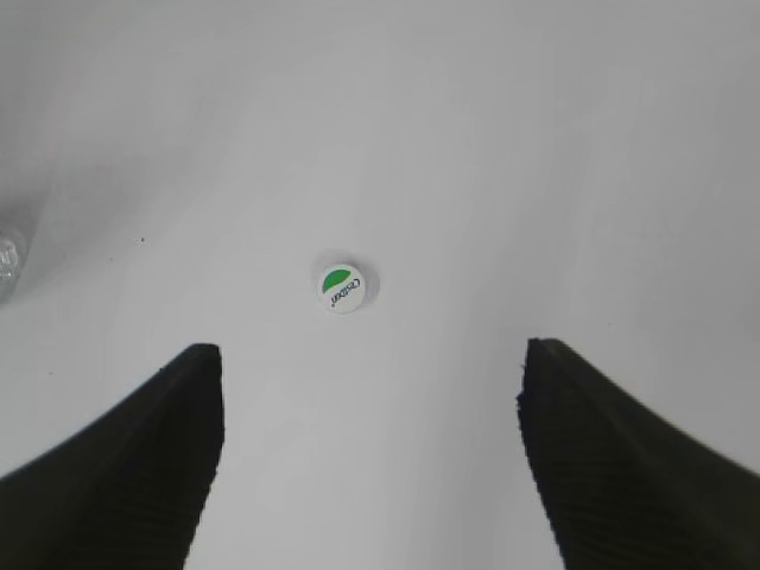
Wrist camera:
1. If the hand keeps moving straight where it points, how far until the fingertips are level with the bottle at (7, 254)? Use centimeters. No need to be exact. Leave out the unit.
22
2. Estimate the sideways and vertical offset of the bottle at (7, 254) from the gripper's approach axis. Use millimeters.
left: 214, down: 66
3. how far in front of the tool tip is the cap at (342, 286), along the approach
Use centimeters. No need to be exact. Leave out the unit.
21
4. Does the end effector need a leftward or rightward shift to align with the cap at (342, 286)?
left
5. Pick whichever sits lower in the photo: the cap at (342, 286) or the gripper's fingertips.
the gripper's fingertips
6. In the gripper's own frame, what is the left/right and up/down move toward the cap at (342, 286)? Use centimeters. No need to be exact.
left: 2, down: 8
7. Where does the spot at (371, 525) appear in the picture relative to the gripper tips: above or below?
below
